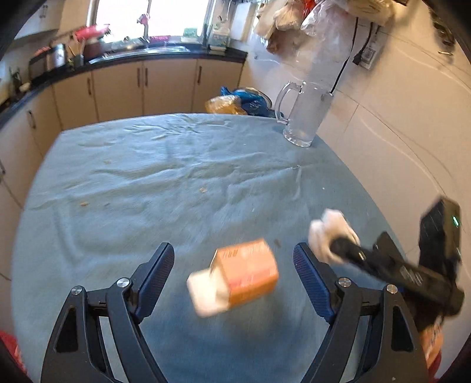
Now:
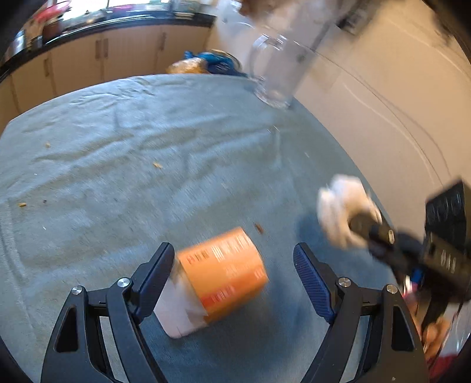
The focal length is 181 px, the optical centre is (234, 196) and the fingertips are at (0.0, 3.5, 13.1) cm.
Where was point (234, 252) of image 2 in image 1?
[256, 254]
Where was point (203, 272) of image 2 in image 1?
[232, 264]
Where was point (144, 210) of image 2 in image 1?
[191, 221]
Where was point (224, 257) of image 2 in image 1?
[248, 256]
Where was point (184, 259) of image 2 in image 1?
[220, 254]
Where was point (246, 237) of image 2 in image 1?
[266, 246]
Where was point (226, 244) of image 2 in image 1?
[250, 248]
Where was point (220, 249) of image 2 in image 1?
[246, 250]
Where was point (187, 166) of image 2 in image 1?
[225, 193]
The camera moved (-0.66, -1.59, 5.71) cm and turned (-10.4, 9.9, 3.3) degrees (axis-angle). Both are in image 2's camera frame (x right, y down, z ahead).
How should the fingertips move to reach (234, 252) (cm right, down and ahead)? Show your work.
In image 1: (256, 254)
Lens distortion: small
With the camera's turn undone = (256, 254) rotated by (10.4, -9.9, -3.3) degrees = (227, 219)
Parallax in y = 219 − 252 = -33 px
Pixels from centre = 219 − 196 = 23 px
Depth = (focal length × move down − pixels from centre × move ahead) ÷ parallax = (181 × (-1.59) − 23 × 5.71) ÷ (-33) = (-287.79 − 131.33) ÷ (-33) = -419.12 ÷ (-33) = 12.7 cm
Right of the camera ≈ 0.0 cm
Down from the camera ≈ 4.1 cm
Offset = (right, down, depth) − fingertips = (0.0, 4.1, 12.7) − (0.0, 3.5, 13.1) = (0.0, 0.6, -0.4) cm
If I closed now, would that point be between the fingertips? yes
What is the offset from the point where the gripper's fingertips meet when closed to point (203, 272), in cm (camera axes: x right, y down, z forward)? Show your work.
In image 1: (232, 264)
Lens distortion: small
With the camera's turn undone = (232, 264) rotated by (10.4, -9.9, -3.3) degrees = (204, 230)
Parallax in y = 230 − 272 = -42 px
Pixels from centre = 230 − 196 = 34 px
Depth = (focal length × move down − pixels from centre × move ahead) ÷ parallax = (181 × (-1.59) − 34 × 5.71) ÷ (-42) = (-287.79 − 194.14) ÷ (-42) = -481.93 ÷ (-42) = 11.5 cm
Right of the camera ≈ -2.1 cm
Down from the camera ≈ 5.3 cm
Offset = (right, down, depth) − fingertips = (-2.1, 5.3, 11.5) − (0.0, 3.5, 13.1) = (-2.1, 1.8, -1.6) cm
If I closed now, would that point be between the fingertips? maybe
